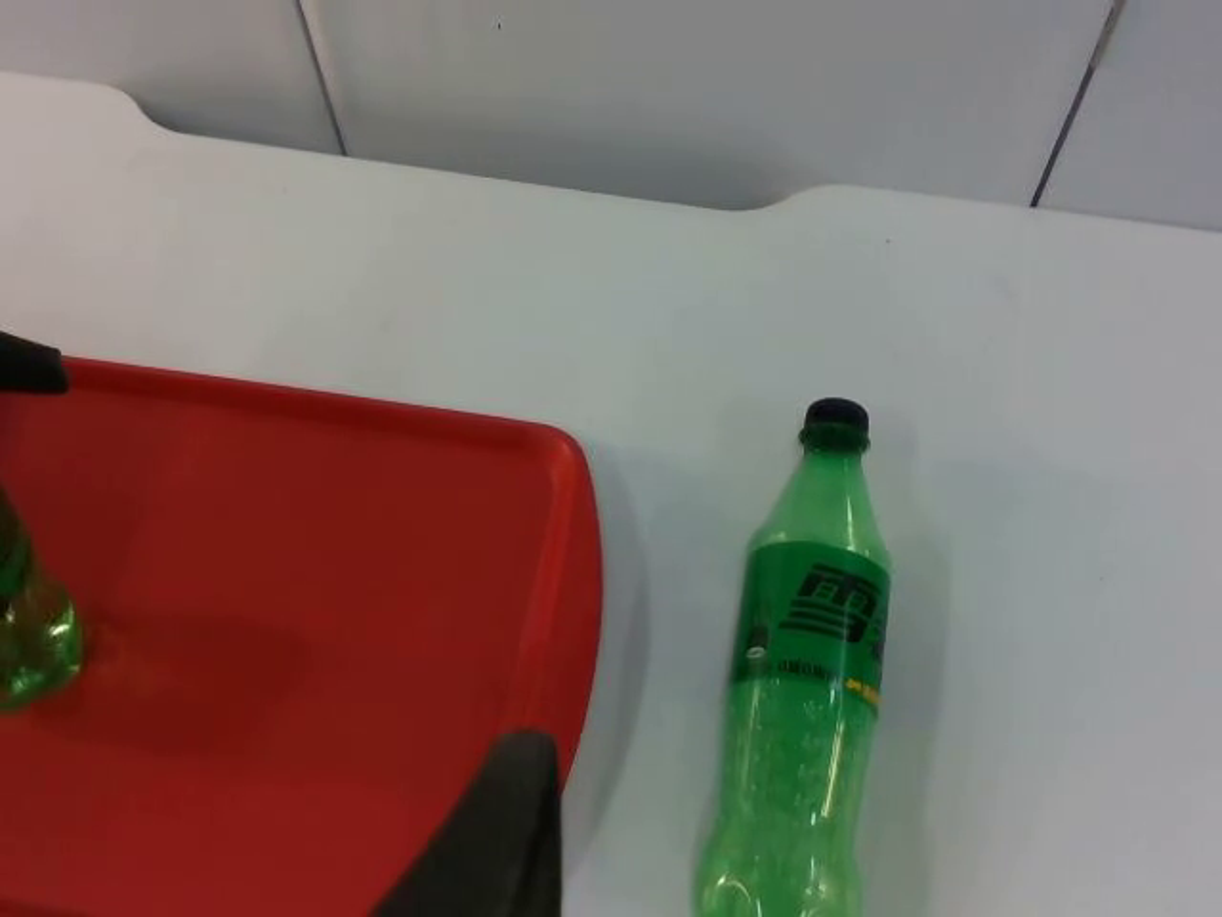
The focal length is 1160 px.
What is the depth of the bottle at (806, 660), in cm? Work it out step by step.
Real size ≈ 5.8 cm
Opposite edges: (734, 654), (880, 667)
Size in pixels = √((880 - 734)² + (667 - 654)²) = 147 px
Depth = focal length × real size / size in pixels = 1160 × 5.8 / 147 = 45.8 cm
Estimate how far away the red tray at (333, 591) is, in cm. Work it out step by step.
Real size ≈ 22.7 cm
Opposite edges: (88, 639), (596, 639)
Size in pixels = 596 - 88 = 508 px
Depth = focal length × real size / size in pixels = 1160 × 22.7 / 508 = 51.8 cm
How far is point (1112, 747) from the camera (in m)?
0.491
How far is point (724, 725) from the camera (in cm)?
50.0
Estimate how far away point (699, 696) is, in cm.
50.6
